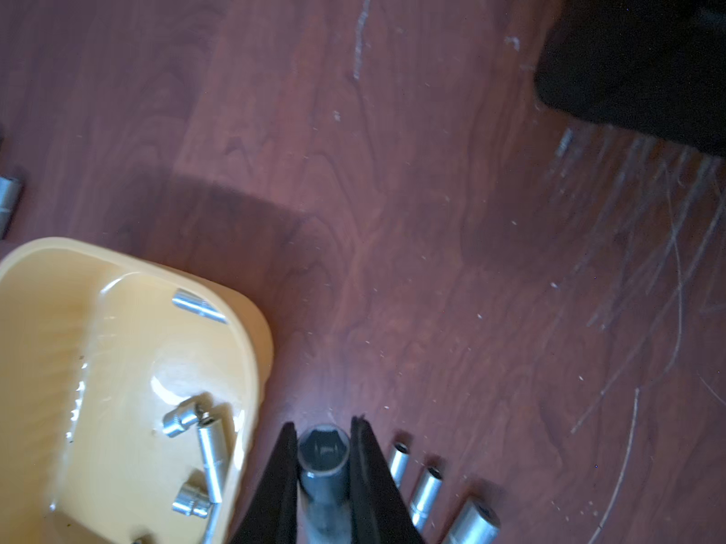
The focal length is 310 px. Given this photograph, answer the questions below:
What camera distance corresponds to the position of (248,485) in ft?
0.69

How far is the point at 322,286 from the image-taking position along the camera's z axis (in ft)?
0.69

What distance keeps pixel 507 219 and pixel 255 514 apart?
199mm

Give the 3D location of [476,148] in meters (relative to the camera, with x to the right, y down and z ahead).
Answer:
(0.072, -0.075, 0.205)

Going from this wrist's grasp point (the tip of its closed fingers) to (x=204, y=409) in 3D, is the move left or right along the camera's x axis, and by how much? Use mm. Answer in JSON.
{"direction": "left", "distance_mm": 104}

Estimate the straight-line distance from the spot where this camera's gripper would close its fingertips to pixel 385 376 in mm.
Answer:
117

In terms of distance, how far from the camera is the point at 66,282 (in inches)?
6.87

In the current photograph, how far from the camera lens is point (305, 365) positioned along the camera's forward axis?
0.21m

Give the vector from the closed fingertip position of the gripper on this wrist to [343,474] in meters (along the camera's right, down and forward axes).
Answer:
(0.004, 0.001, -0.013)

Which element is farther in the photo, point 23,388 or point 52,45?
point 52,45

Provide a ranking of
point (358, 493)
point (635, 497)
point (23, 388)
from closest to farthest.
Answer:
point (358, 493) → point (23, 388) → point (635, 497)

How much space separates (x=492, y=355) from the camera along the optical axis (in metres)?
0.21

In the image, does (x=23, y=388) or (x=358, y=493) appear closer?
(x=358, y=493)

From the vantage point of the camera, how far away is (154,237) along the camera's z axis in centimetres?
21.1

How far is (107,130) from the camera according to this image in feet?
0.69

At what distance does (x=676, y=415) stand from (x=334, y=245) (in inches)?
8.96

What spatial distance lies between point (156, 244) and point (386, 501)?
224mm

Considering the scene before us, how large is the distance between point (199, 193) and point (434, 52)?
0.18 meters

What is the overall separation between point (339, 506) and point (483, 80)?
8.97 inches

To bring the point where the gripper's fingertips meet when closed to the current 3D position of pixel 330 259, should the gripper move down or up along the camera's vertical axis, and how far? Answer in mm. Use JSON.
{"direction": "up", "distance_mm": 58}

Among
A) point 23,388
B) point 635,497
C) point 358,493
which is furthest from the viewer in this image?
point 635,497

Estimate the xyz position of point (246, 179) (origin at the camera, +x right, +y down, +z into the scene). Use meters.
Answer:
(-0.084, -0.062, 0.210)

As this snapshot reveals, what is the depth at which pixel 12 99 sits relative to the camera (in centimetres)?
21.1

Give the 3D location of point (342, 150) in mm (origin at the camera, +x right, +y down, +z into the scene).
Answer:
(-15, -78, 208)

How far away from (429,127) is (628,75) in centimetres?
9.4

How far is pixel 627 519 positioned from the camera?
0.678 feet

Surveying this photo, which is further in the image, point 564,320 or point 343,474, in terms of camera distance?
point 564,320
